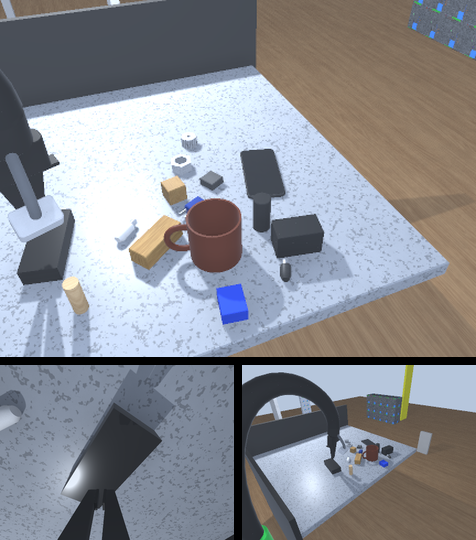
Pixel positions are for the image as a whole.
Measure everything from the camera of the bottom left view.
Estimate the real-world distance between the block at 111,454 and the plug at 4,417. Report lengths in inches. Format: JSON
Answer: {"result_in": 4.3}
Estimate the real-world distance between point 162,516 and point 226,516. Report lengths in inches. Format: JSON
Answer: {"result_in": 4.9}
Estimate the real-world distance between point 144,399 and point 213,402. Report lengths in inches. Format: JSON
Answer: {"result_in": 2.9}
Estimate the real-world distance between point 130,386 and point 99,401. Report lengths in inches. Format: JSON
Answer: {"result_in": 1.3}
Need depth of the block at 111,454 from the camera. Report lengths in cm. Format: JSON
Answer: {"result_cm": 13.0}
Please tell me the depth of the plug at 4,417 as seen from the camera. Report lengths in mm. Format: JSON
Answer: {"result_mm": 119}
